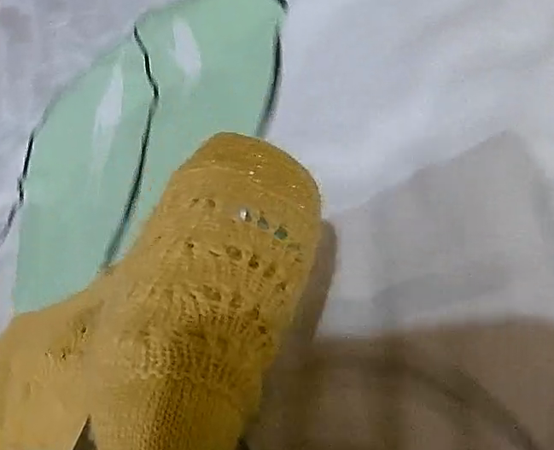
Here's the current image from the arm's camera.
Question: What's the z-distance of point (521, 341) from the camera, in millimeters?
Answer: Roughly 139mm from the viewpoint.

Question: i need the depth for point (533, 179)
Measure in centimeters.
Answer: Looks like 16.0cm.

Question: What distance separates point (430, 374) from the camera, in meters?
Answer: 0.148m from the camera.

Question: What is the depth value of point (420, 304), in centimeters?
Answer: 16.2cm, roughly.

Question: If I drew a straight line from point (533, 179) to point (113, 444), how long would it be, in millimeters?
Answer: Roughly 123mm.

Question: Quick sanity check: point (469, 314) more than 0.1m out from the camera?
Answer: Yes.

